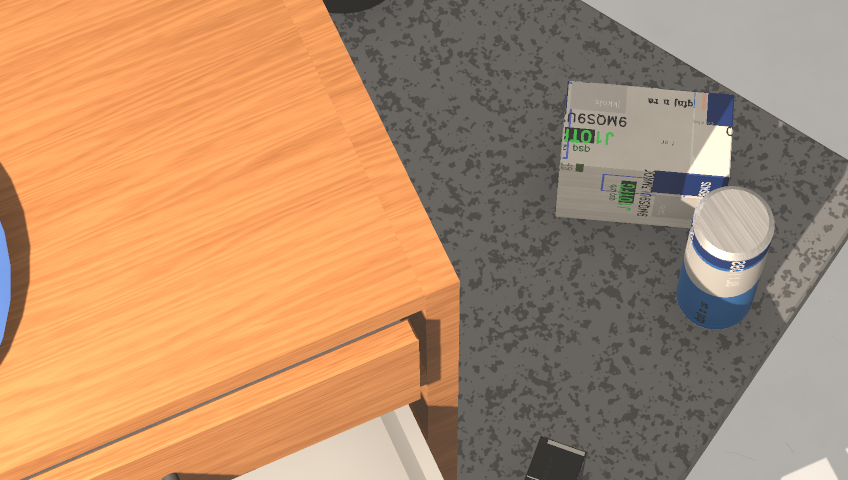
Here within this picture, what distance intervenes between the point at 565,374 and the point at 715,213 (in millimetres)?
174

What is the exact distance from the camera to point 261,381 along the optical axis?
1.166 meters

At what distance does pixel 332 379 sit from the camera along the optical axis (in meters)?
1.171

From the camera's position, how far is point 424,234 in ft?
3.845

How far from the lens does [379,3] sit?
183.4 cm

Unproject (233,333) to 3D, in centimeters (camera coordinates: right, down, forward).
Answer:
(-8.7, 4.3, 115.4)

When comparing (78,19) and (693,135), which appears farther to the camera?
(693,135)

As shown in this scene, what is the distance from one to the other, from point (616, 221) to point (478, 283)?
108mm

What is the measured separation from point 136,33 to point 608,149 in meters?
0.547

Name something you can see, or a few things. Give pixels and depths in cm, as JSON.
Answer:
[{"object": "box", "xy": [642, 153], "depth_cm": 169.1}]

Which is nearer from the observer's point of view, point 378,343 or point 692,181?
point 378,343

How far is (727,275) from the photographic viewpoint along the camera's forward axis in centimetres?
164.3

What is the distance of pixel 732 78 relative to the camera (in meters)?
2.531

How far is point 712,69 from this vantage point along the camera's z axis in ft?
8.318

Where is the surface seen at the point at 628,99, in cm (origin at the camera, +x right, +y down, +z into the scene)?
(13.9, -9.5, 170.7)

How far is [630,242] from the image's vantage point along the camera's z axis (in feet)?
5.793

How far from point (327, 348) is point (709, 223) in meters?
0.516

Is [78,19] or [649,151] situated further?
[649,151]
